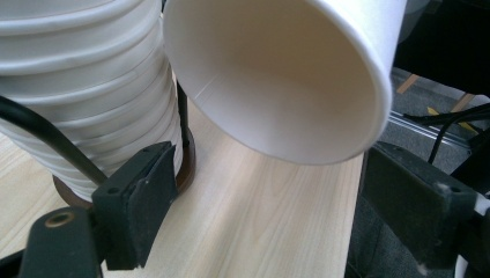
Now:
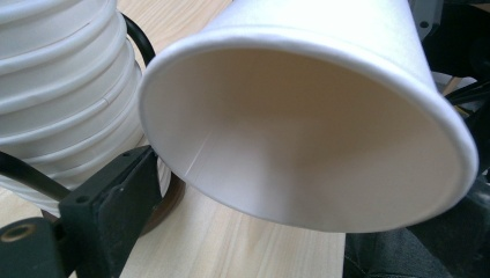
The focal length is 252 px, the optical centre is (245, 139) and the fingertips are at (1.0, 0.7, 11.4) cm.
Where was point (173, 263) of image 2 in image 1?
[178, 245]
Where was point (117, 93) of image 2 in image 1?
[147, 66]
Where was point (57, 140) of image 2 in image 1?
[86, 107]
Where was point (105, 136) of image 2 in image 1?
[131, 108]
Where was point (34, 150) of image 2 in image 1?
[63, 113]
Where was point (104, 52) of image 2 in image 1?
[141, 22]
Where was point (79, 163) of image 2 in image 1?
[102, 133]
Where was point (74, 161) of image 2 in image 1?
[98, 130]
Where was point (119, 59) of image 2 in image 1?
[153, 32]
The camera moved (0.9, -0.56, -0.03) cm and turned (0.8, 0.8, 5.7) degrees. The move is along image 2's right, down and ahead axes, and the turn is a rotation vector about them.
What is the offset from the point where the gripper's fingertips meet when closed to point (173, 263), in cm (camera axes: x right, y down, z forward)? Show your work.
In image 1: (178, 245)
Lens distortion: small
Without the rotation = (178, 245) rotated by (-0.8, -0.8, -5.7) degrees = (185, 256)
Parallax in x = 185 - 173 = 12 px
Pixels from centre = 185 - 245 = -60 px
Depth = (focal length * move right - pixels from centre * move ahead) / parallax = (252 * 0.9 - (-60) * (-0.03)) / 12 = (226.8 - 1.8) / 12 = 225 / 12 = 18.8 cm
Right of the camera = (x - centre x) * depth / focal length = (173 - 245) * 18.8 / 252 = -5.4 cm
Down from the camera = (y - centre y) * depth / focal length = (263 - 139) * 18.8 / 252 = 9.3 cm
From the fingertips = (right, down, depth) - fingertips = (-5.4, 9.3, 18.8) - (1.0, 0.7, 11.4) = (-6.4, 8.6, 7.4) cm
Between the fingers? no
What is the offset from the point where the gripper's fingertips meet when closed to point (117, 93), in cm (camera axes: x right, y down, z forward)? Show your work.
In image 1: (147, 66)
Lens distortion: small
Without the rotation = (147, 66) rotated by (-0.8, -0.8, -5.7) degrees = (137, 80)
Parallax in x = 137 - 117 = 20 px
Pixels from centre = 137 - 245 = -108 px
Depth = (focal length * move right - pixels from centre * move ahead) / parallax = (252 * 0.9 - (-108) * (-0.03)) / 20 = (226.8 - 3.24) / 20 = 223.56 / 20 = 11.2 cm
Right of the camera = (x - centre x) * depth / focal length = (117 - 245) * 11.2 / 252 = -5.7 cm
Down from the camera = (y - centre y) * depth / focal length = (93 - 139) * 11.2 / 252 = -2.0 cm
From the fingertips = (right, down, depth) - fingertips = (-5.7, -2.0, 11.2) - (1.0, 0.7, 11.4) = (-6.7, -2.7, -0.2) cm
Between the fingers? no
